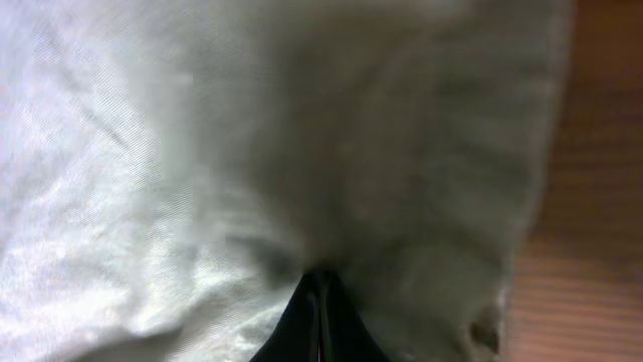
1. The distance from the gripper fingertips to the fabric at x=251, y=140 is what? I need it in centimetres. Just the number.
4.9
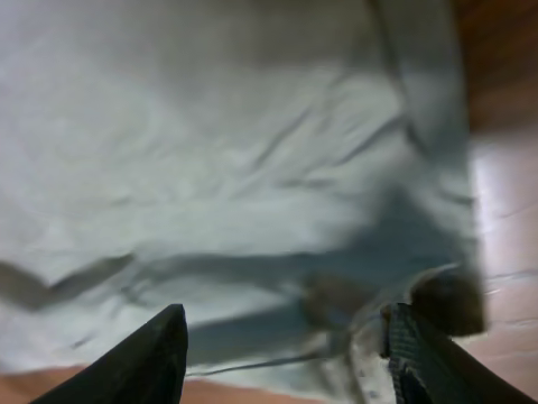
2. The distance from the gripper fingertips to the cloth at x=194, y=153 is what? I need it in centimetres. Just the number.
7.9
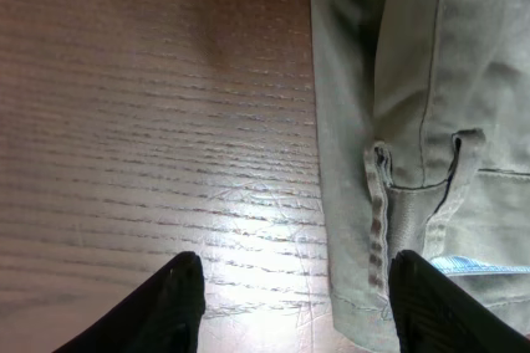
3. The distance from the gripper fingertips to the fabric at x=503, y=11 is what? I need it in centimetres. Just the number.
11.1
